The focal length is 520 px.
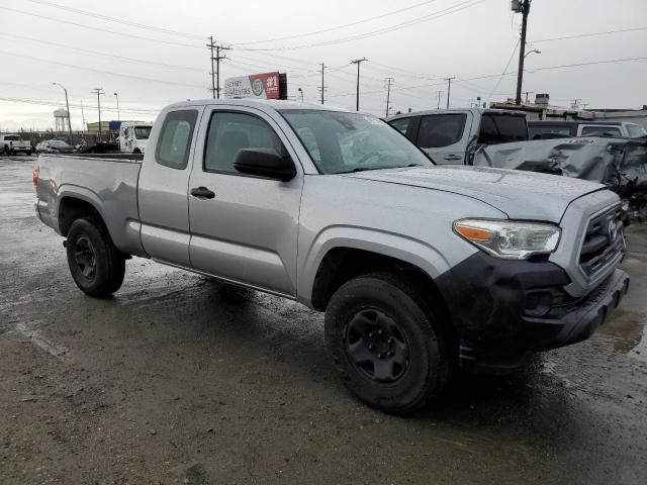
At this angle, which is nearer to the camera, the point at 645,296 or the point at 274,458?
the point at 274,458

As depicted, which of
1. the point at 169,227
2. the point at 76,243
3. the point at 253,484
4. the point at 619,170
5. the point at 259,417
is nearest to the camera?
the point at 253,484

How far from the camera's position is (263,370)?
12.3 ft

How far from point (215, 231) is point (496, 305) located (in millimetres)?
2139

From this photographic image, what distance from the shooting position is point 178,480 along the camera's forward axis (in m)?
2.53

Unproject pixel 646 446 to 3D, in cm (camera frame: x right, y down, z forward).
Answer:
(172, 109, 279)

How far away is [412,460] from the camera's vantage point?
269 centimetres

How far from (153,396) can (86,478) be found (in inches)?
32.2

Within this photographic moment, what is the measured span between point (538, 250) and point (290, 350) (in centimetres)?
218

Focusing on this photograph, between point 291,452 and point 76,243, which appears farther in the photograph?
point 76,243

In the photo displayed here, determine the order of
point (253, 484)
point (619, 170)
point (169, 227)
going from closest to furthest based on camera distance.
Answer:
point (253, 484)
point (169, 227)
point (619, 170)

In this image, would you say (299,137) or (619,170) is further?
(619,170)

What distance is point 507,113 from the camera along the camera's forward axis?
8.98m

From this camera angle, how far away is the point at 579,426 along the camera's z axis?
2986mm

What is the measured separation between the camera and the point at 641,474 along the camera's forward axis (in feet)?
8.38

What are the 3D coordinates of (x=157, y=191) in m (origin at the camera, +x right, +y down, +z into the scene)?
(-1.37, -0.42, 4.30)

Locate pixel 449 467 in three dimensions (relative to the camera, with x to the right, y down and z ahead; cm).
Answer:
(64, 113, 264)

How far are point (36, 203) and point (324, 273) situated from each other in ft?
13.7

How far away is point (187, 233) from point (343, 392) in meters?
1.74

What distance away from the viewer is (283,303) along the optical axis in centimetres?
528

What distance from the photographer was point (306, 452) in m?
2.76

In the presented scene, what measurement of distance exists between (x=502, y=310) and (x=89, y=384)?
2.68 m

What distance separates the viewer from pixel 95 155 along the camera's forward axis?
6.16 meters
